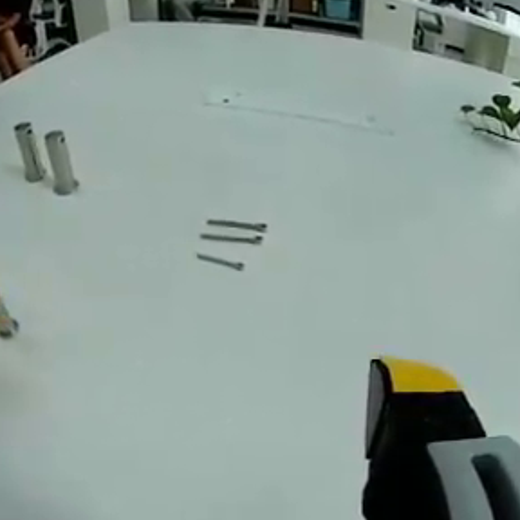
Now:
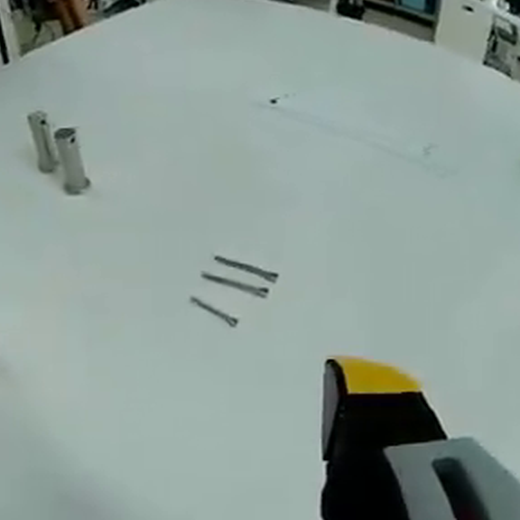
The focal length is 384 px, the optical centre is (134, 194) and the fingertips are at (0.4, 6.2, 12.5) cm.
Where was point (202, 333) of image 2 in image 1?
[213, 279]
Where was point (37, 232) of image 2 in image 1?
[38, 228]
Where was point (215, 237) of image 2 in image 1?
[201, 205]
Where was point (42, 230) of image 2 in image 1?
[43, 225]
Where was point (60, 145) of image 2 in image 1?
[50, 147]
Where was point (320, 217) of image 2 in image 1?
[290, 179]
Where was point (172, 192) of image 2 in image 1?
[155, 179]
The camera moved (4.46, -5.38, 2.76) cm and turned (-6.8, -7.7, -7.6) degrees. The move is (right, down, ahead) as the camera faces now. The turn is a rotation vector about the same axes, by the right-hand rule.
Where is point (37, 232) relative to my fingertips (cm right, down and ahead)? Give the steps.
Match in image 1: (38, 228)
Lens distortion: small
Without the rotation = (38, 228) rotated by (6.8, 7.7, 7.6) degrees = (91, 173)
Disparity in y = 173 − 232 = -59 px
Pixels from centre = 173 − 194 = -21 px
Depth = (focal length × move down − pixels from centre × move ahead) / disparity = (384 × (-5.38) − (-21) × 2.76) / (-59) = (-2065.92 − (-57.96)) / (-59) = -2007.96 / (-59) = 34.0 cm
Right of the camera ≈ -8.9 cm
Down from the camera ≈ 3.4 cm
Offset = (right, down, depth) − fingertips = (-8.9, 3.4, 34.0) − (0.4, 6.2, 12.5) = (-9.3, -2.8, 21.5) cm
Between the fingers? no
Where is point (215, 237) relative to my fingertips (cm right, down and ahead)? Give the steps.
Match in image 1: (201, 205)
Lens distortion: small
Without the rotation = (201, 205) rotated by (6.8, 7.7, 7.6) degrees = (257, 172)
Disparity in y = 172 − 237 = -65 px
Pixels from centre = 172 − 194 = -22 px
Depth = (focal length × move down − pixels from centre × move ahead) / disparity = (384 × (-5.38) − (-22) × 2.76) / (-65) = (-2065.92 − (-60.72)) / (-65) = -2005.2 / (-65) = 30.8 cm
Right of the camera ≈ 6.7 cm
Down from the camera ≈ 3.5 cm
Offset = (right, down, depth) − fingertips = (6.7, 3.5, 30.8) − (0.4, 6.2, 12.5) = (6.3, -2.7, 18.3) cm
Between the fingers? no
